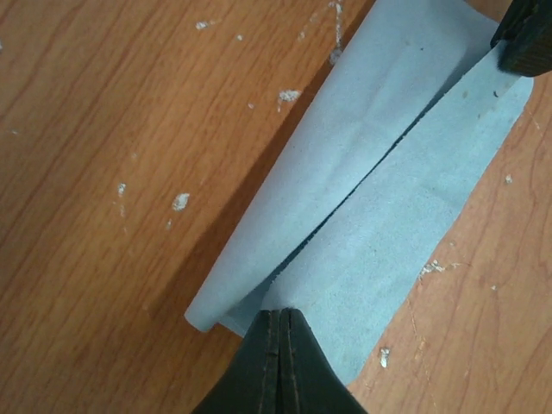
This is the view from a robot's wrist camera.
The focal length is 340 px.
What is the depth value of the light blue cloth at (388, 172) in cm? Return JSON. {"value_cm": 10.6}
So how far away from us is the desk at (103, 172) in this picture in cm? Return JSON. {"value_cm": 10.2}
What's the distance from my viewpoint to the surface at (84, 197) in cm? Return JSON. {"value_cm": 10.1}
